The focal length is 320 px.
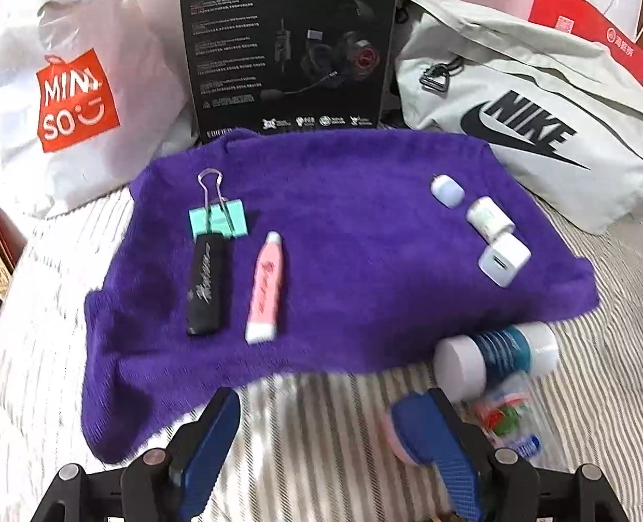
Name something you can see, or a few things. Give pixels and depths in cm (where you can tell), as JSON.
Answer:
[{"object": "black headset box", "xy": [288, 45], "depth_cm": 27.1}, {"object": "teal label", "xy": [495, 353], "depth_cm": 14.6}, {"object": "mint binder clip", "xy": [219, 218], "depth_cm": 23.1}, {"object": "clear packet", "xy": [511, 412]}, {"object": "Miniso bag", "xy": [75, 102]}, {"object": "pink tube", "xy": [265, 288], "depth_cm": 19.2}]

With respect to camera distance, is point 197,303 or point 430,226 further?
point 430,226

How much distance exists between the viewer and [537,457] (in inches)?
4.20

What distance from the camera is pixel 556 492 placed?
0.050 meters

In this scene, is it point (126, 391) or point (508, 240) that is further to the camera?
point (508, 240)

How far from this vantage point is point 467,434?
74 mm

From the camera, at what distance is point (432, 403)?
0.094 metres

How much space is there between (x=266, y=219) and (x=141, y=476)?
211mm

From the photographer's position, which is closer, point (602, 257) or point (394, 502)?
point (394, 502)

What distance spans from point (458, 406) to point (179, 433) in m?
0.151

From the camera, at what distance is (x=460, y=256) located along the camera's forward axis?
0.758 feet

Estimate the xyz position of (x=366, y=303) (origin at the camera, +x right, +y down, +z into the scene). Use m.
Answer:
(0.029, 0.027, 0.201)

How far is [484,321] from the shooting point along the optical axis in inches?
6.42

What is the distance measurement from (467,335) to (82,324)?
269mm

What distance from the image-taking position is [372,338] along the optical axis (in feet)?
0.497

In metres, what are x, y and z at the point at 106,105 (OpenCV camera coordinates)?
(-0.184, -0.144, 0.206)

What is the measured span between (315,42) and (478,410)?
0.347 m

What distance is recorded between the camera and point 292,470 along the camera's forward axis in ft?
0.451
